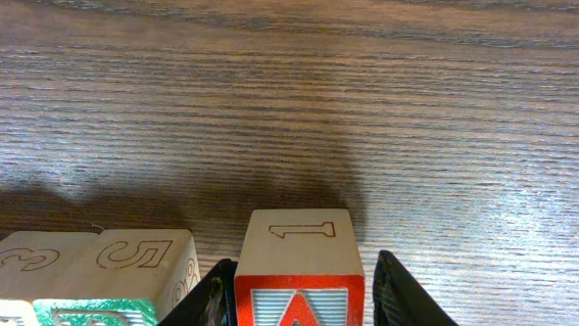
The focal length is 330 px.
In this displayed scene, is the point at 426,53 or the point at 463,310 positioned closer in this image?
the point at 426,53

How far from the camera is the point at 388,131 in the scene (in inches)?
3.70

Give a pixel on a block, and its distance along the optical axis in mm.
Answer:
(296, 293), 78 mm

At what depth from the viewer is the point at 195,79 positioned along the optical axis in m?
0.09

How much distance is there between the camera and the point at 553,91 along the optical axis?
88mm

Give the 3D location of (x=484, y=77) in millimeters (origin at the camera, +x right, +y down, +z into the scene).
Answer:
(53, -23, 87)

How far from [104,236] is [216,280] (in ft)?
0.16

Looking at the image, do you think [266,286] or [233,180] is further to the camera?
[233,180]

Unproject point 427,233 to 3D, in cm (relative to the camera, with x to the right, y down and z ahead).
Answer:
(4.4, 2.2, 10.5)

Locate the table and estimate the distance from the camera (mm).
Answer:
(398, 97), 90 mm

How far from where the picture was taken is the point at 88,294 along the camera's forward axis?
8.3cm

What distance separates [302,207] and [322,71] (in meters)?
0.04

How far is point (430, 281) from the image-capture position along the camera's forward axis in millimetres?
111

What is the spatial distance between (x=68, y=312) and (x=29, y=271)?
20mm

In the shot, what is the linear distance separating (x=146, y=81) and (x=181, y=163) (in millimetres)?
25

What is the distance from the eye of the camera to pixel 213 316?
6.3 cm

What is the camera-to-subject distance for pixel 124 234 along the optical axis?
0.343ft

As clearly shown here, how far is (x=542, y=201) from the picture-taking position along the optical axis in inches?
3.89
